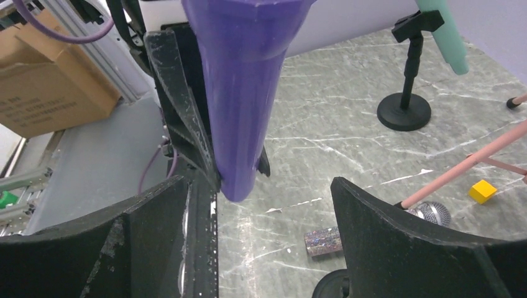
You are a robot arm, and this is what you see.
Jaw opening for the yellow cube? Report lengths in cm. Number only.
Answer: 3.5
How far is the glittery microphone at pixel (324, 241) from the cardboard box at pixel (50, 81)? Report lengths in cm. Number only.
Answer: 85.7
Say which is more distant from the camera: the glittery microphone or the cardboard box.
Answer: cardboard box
